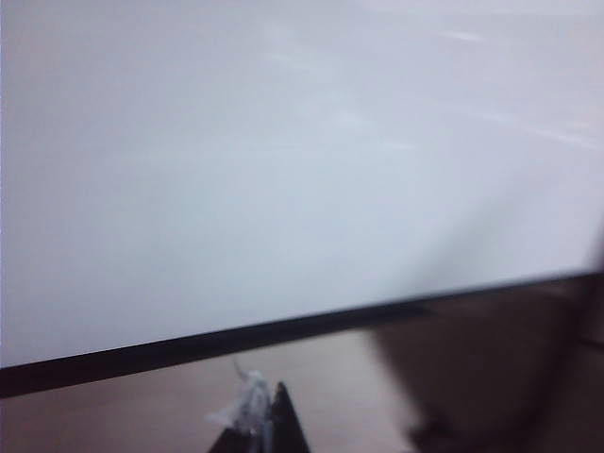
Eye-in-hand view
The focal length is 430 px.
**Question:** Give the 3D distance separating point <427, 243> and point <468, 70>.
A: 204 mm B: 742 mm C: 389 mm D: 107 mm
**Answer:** A

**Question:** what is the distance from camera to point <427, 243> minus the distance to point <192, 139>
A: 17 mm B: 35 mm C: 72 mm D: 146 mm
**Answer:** D

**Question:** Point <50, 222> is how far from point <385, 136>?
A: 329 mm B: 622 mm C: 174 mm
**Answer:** A

